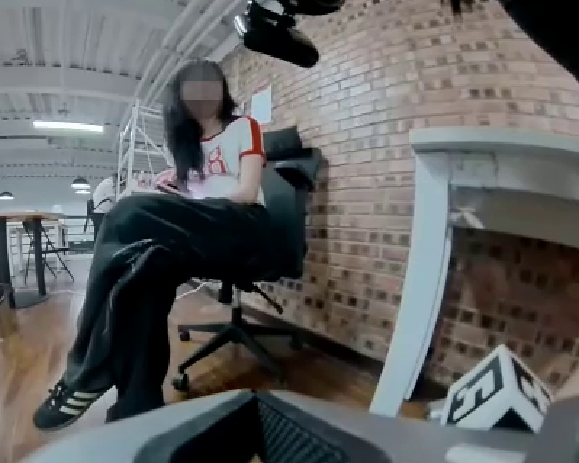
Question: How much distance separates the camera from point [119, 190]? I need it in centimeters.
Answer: roughly 229.9 centimeters

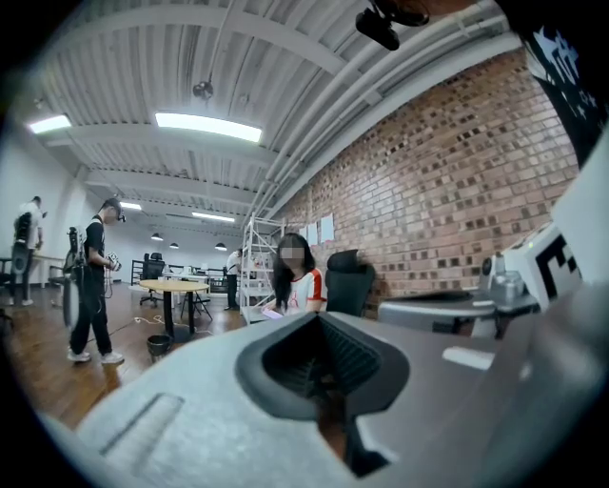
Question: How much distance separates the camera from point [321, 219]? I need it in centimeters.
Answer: roughly 162.5 centimeters

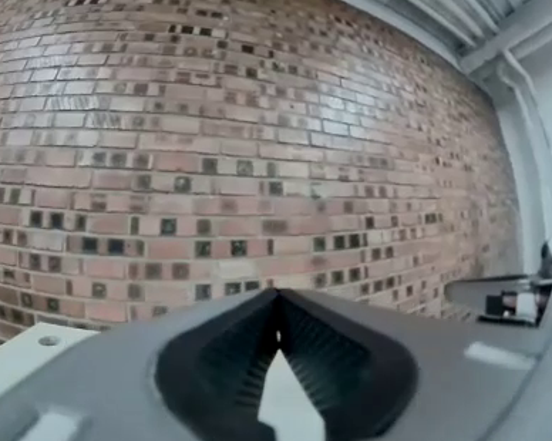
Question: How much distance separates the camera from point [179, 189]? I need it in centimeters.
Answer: roughly 53.6 centimeters

